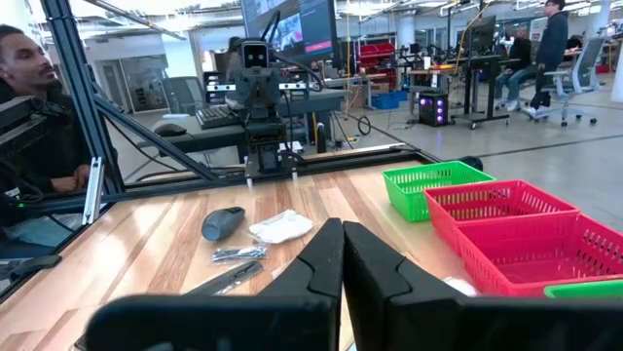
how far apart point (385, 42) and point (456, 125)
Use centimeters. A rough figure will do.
approximately 135 centimeters

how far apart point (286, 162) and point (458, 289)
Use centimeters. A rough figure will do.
approximately 52 centimeters

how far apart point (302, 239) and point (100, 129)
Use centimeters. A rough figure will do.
approximately 50 centimeters

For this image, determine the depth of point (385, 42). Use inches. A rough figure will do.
approximately 156 inches

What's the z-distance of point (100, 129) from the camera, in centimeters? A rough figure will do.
approximately 66 centimeters

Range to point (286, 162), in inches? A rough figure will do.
approximately 30 inches

